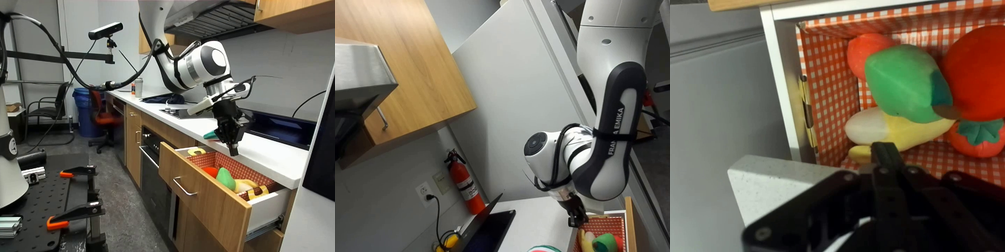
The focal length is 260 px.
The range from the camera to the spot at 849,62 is 0.271 m.
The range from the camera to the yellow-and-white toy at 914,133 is 0.267 m.
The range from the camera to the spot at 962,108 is 0.224 m.
